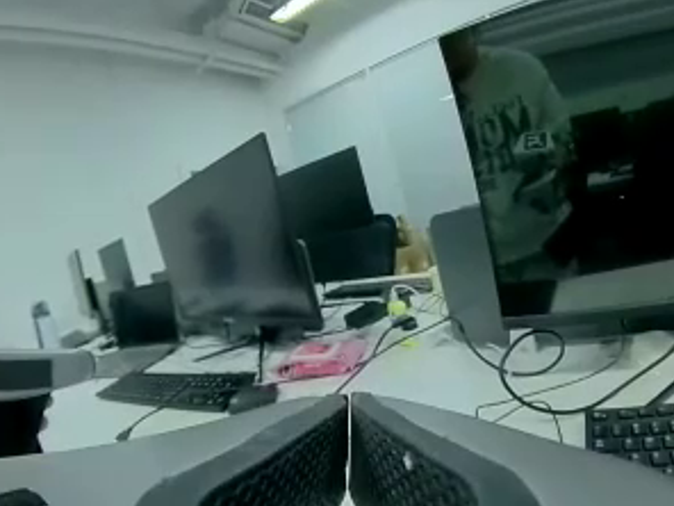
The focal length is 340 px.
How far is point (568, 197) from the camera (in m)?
0.33
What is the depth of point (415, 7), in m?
2.73
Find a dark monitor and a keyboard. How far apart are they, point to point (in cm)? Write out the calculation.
Dark monitor: at (237, 270), depth ≈ 71.5 cm
Keyboard: at (178, 393), depth ≈ 63.0 cm
Gap across the image ≈ 27.4 cm
Depth gap = 71.5 − 63.0 = 8.5 cm
Straight-line distance = √(gap across the image² + depth gap²) = √(27.4² + 8.5²) = 28.7 cm
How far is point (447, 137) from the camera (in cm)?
282.2
